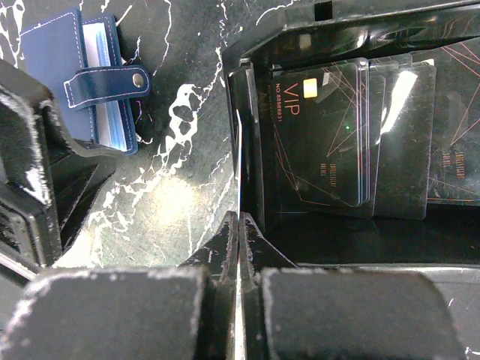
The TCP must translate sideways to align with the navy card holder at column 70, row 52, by 11.1 centimeters left.
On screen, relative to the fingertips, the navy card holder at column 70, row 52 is higher.
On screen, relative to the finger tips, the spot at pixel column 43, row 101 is higher.
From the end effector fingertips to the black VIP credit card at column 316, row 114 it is 8.4 centimeters.
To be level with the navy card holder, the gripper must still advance 10.8 centimeters.
